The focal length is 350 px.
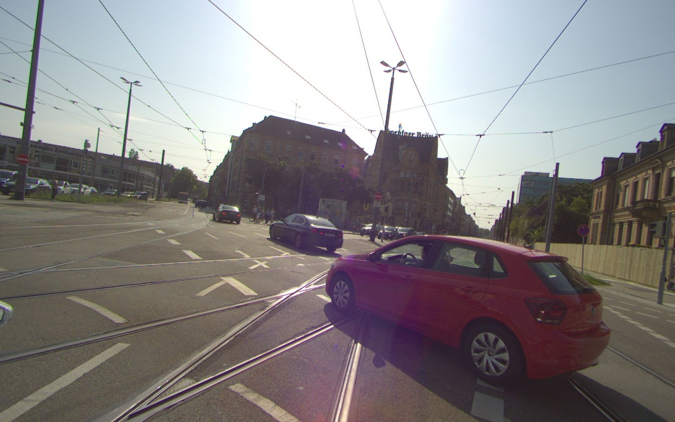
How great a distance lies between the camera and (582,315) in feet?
9.92

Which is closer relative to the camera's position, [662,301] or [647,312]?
[647,312]

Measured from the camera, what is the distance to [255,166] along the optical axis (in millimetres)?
56287

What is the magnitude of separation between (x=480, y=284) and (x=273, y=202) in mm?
65448

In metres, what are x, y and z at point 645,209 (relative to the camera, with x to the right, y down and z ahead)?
(27.66, -0.96, 31.31)

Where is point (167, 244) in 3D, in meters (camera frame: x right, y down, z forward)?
(-5.26, 0.72, 10.61)

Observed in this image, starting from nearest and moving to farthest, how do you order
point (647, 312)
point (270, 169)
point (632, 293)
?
point (647, 312) → point (632, 293) → point (270, 169)

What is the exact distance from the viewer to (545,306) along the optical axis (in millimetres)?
3280

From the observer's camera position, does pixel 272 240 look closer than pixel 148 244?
No

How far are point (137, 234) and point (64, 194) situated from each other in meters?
24.8

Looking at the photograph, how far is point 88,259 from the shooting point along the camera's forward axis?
23.1ft

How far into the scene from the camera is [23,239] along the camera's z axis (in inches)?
331

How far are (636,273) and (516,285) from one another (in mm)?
23872

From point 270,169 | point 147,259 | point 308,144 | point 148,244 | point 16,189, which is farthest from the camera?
point 308,144

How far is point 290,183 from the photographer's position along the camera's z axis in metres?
68.8

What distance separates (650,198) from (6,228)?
45694mm

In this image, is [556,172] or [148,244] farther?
[556,172]

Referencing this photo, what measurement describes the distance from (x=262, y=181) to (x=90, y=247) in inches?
2049

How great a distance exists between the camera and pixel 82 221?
14.4 m

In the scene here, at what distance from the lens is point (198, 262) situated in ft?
27.5

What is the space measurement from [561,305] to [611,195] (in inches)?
2022

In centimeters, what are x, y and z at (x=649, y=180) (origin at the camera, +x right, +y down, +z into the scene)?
(3041, -375, 3400)

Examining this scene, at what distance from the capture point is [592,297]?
3230mm
